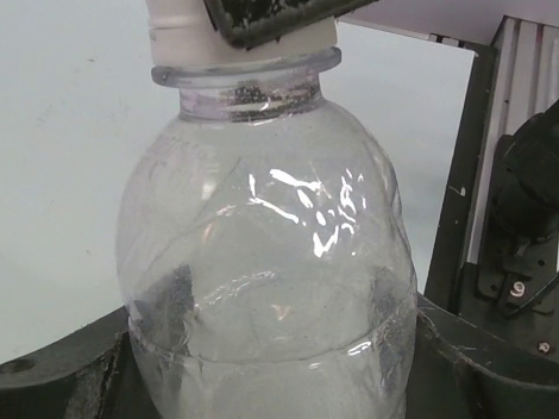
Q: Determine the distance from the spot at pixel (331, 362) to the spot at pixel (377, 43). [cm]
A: Approx. 59.4 centimeters
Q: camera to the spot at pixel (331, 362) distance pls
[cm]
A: Approx. 8.2 centimeters
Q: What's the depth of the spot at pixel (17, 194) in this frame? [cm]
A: Approx. 49.9 centimeters
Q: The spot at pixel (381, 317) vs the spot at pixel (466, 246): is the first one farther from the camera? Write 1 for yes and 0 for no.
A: 0
